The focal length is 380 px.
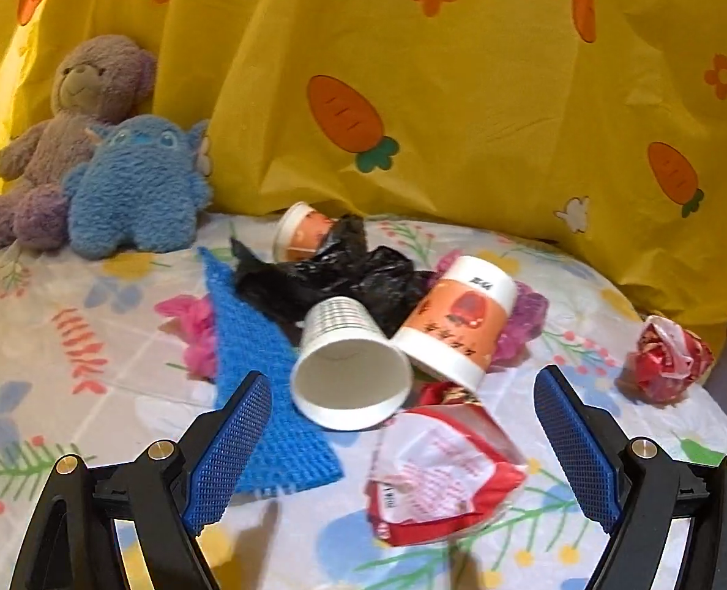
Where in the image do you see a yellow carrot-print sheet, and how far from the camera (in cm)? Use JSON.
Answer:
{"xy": [469, 71], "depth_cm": 39.6}

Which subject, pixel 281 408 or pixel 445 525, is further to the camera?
pixel 281 408

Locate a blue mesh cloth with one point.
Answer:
(270, 343)

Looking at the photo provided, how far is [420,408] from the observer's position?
0.197 m

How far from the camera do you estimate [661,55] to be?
1.192 ft

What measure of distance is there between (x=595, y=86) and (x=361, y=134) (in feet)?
1.110

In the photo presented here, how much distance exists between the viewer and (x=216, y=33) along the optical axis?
387 mm

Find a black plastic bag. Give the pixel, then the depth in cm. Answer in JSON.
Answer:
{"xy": [335, 279], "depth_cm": 31.9}

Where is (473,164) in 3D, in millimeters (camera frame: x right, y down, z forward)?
(144, -172, 456)

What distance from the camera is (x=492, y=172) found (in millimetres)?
452

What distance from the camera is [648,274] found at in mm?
535

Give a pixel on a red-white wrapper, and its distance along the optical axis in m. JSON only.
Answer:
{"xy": [439, 468], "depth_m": 0.172}

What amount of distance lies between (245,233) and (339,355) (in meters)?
0.293

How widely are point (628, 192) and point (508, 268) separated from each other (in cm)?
28.6

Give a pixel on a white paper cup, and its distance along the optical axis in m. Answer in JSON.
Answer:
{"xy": [347, 370], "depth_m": 0.214}

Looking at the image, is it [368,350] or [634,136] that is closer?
[368,350]

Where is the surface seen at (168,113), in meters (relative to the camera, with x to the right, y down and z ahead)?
(-0.287, -0.253, 0.436)

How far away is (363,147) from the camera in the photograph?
51.3cm

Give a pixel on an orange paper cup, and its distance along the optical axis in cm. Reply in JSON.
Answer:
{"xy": [457, 324], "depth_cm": 22.6}

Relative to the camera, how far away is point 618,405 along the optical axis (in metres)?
0.261

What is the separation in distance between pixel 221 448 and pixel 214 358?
0.162 metres

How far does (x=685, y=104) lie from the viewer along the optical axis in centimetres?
38.7

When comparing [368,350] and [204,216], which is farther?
[204,216]
